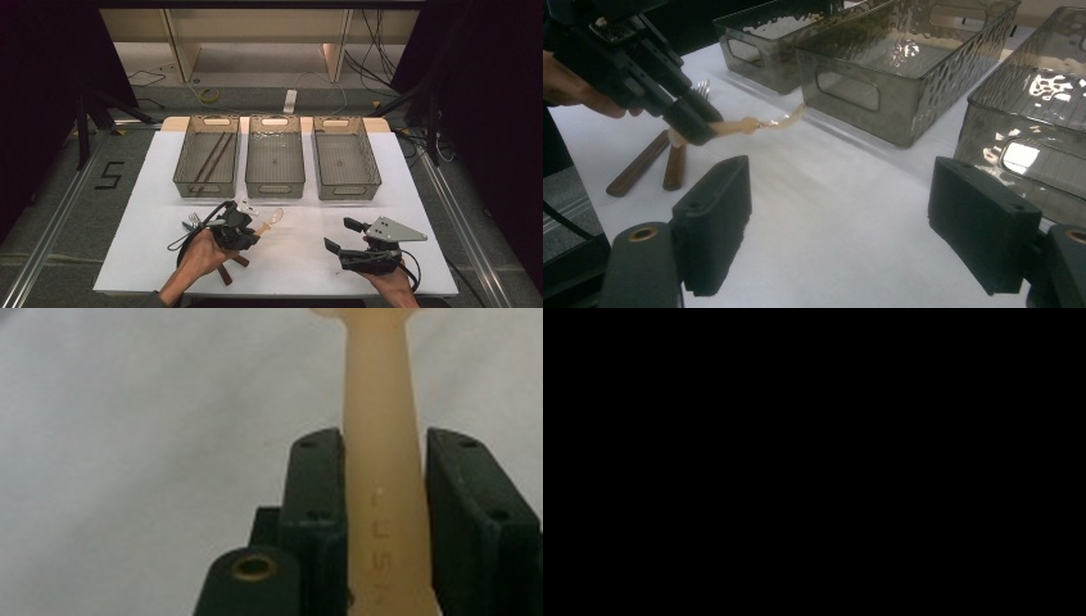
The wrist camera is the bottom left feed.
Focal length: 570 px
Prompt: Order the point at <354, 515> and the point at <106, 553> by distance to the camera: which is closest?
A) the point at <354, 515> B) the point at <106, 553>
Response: A

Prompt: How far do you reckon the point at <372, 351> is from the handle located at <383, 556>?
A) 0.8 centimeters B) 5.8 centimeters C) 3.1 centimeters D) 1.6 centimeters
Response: C

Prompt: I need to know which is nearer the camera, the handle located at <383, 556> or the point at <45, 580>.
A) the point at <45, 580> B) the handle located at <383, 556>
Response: B

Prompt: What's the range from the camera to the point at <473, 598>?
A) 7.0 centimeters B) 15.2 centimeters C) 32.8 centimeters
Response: A

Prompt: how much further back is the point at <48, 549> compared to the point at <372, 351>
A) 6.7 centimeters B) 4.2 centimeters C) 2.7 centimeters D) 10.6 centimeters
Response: A

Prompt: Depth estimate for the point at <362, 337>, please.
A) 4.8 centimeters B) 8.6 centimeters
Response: B

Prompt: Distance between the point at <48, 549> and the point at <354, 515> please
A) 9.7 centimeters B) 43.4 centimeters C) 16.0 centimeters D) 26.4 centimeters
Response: A

